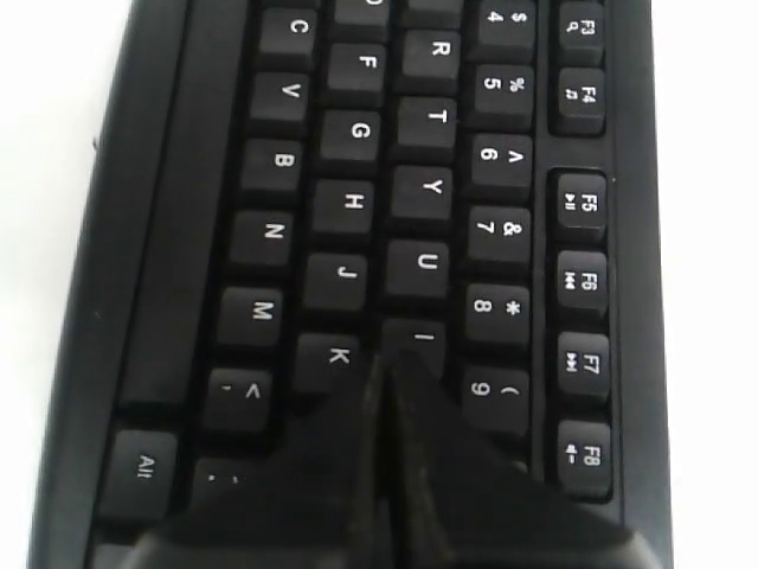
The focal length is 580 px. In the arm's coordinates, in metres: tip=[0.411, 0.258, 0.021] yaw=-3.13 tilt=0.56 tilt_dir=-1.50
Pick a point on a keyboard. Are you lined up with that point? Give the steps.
Keyboard: pixel (335, 180)
Where the gripper would land: (386, 421)
Gap right in the image ~ -0.013 m
Gap up in the image ~ 0.057 m
Image right, in the arm's axes = (cos(yaw), sin(yaw)) = (cos(-3.13), sin(-3.13)) = (-1.000, -0.012)
Image up, in the arm's axes = (-sin(yaw), cos(yaw)) = (0.012, -1.000)
Move = gap right * image right + gap up * image up = -0.013 * (-1.000, -0.012) + 0.057 * (0.012, -1.000) = (0.014, -0.057) m
Target = tip + move = (0.411, 0.258) + (0.014, -0.057) = (0.425, 0.201) m
Length of the move = sqrt(0.014**2 + (-0.057)**2) = 0.059 m
Lined up (within 0.02 m)? 0.059 >= 0.02, so no
